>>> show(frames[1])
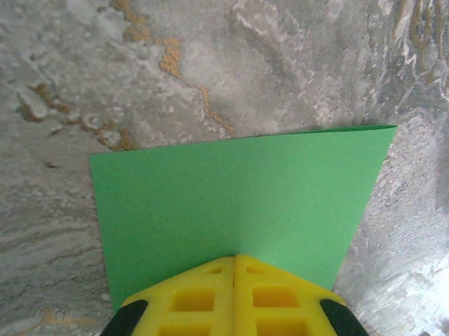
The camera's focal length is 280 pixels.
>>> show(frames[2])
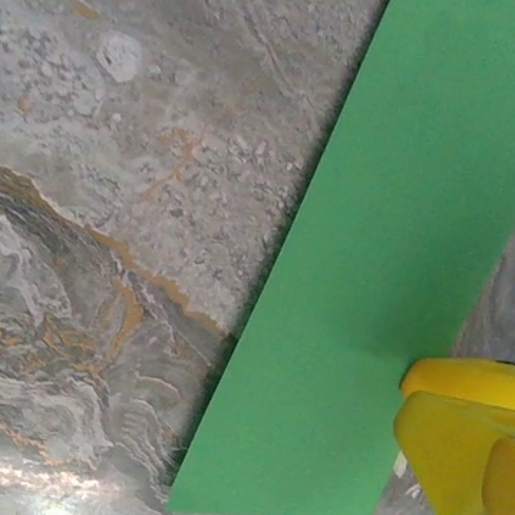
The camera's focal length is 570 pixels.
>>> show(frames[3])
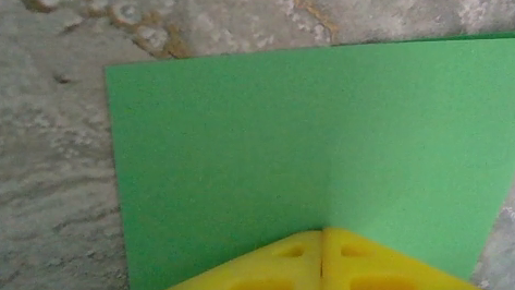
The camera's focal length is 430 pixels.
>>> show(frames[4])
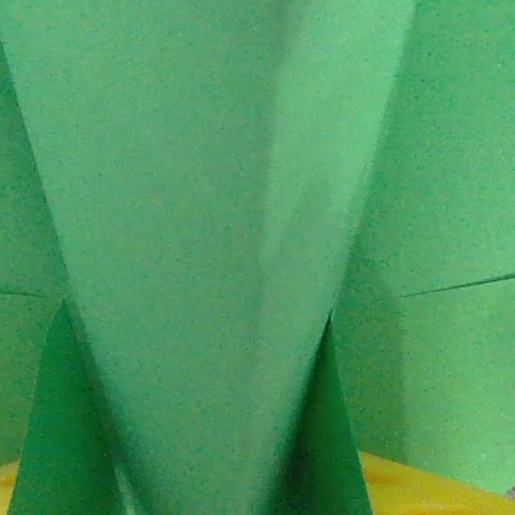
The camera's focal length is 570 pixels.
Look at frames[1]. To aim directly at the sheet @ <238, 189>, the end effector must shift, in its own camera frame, up.
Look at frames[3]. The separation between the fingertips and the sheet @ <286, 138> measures 3.4 cm.
